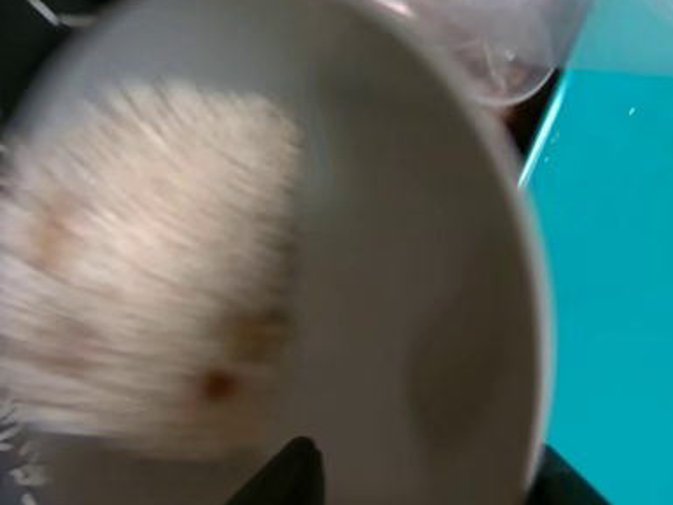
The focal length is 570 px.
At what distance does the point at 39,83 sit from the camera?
0.459 feet

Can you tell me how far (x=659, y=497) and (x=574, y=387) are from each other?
0.344 ft

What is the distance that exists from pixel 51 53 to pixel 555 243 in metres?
0.163

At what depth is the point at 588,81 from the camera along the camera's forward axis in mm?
188

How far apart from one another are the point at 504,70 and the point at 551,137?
0.114 feet

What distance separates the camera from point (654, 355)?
0.780 ft

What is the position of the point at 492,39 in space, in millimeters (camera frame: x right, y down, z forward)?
(44, -60, 156)

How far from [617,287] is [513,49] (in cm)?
11.4

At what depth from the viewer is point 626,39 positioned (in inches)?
7.23

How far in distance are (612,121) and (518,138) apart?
4.3 centimetres

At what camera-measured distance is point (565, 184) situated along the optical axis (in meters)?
0.197

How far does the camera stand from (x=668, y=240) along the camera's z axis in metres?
0.222

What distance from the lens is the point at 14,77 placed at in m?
0.138

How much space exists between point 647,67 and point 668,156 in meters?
0.038

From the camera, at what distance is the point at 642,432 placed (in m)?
0.248

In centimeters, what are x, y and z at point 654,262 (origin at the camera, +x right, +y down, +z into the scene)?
(13.4, 0.4, 22.3)

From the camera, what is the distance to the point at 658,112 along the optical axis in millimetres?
203

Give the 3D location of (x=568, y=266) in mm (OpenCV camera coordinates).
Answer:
(89, 5, 207)
